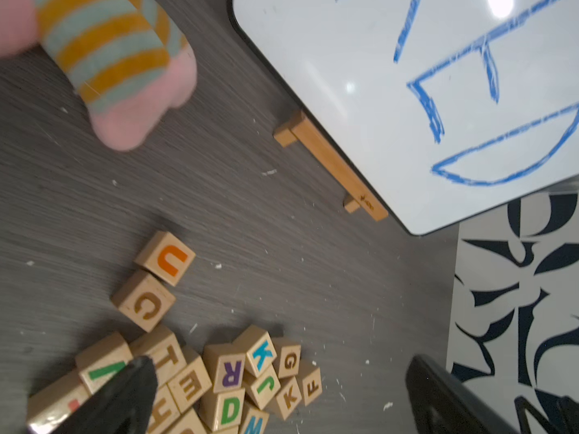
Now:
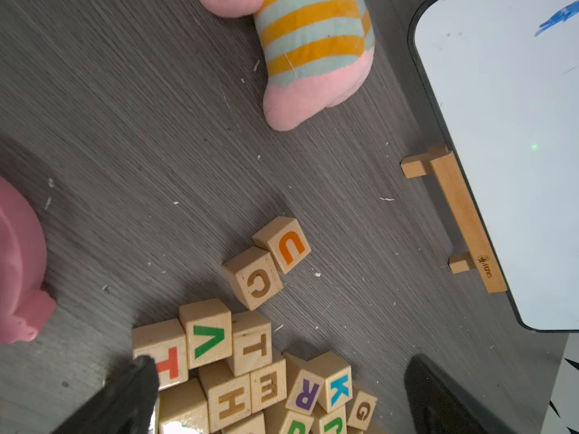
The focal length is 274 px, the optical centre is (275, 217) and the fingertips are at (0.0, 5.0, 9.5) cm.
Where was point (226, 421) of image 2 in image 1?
[156, 432]
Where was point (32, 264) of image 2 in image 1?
out of view
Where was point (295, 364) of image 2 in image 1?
[214, 354]
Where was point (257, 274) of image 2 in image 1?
[143, 298]
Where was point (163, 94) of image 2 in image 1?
out of view
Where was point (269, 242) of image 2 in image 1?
[147, 263]
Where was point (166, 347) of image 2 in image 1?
[65, 403]
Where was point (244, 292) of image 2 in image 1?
[134, 319]
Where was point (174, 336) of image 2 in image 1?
[71, 389]
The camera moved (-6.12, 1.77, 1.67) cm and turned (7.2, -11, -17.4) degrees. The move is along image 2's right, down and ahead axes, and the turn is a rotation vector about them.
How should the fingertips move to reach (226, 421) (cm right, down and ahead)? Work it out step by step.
Match in image 1: (156, 432)
Lens distortion: small
Without the rotation = (156, 432) rotated by (-7.2, 11, 17.4) degrees = (142, 430)
Shift in x = 142 - 226 = -84 px
Pixels from centre = 142 - 275 = -133 px
Depth = (focal length * move right - pixels from centre * move ahead) / shift = (274 * (-6.12) - (-133) * 1.67) / (-84) = (-1676.88 - (-222.11)) / (-84) = -1454.77 / (-84) = 17.3 cm
Right of the camera ≈ -3.2 cm
Down from the camera ≈ 12.1 cm
Offset = (right, down, depth) - fingertips = (-3.2, 12.1, 17.3) - (0.0, 5.0, 9.5) = (-3.2, 7.1, 7.8) cm
Would the fingertips close on that exact spot? no
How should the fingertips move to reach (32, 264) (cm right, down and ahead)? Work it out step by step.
Match in image 1: out of view, so can't triangulate
Depth by eye ≈ 13.3 cm
Right of the camera ≈ -11.9 cm
Down from the camera ≈ 2.1 cm
Offset = (right, down, depth) - fingertips = (-11.9, 2.1, 13.3) - (0.0, 5.0, 9.5) = (-11.9, -2.9, 3.8) cm
Would the fingertips close on that exact spot? no
